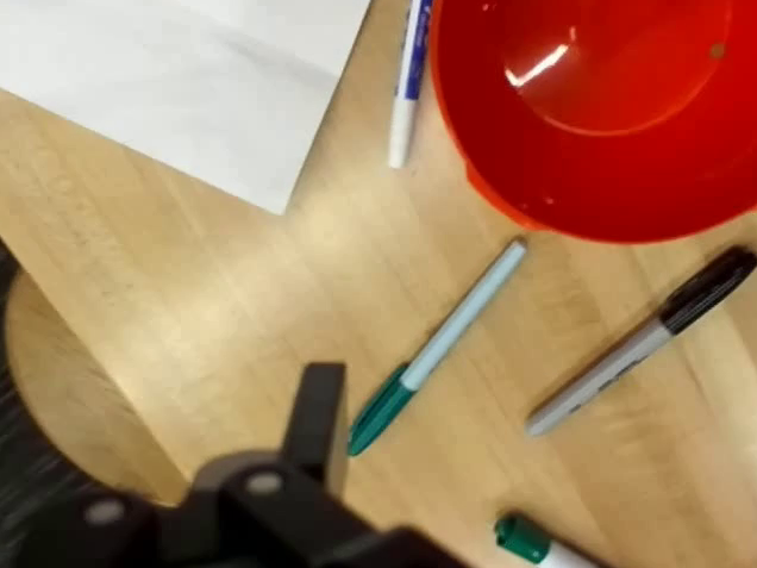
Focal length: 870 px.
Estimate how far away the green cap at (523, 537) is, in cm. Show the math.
Real span ~ 3.2 cm
Edges: (495, 523), (549, 550)
Span in the image = sqrt((549 - 495)**2 + (550 - 523)**2) = 60 px
Distance from the camera = focal length * real span / span in the image = 870 * 3.2 / 60 = 46.4 cm
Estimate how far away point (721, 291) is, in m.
0.388
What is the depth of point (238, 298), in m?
0.419
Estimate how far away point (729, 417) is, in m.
0.421
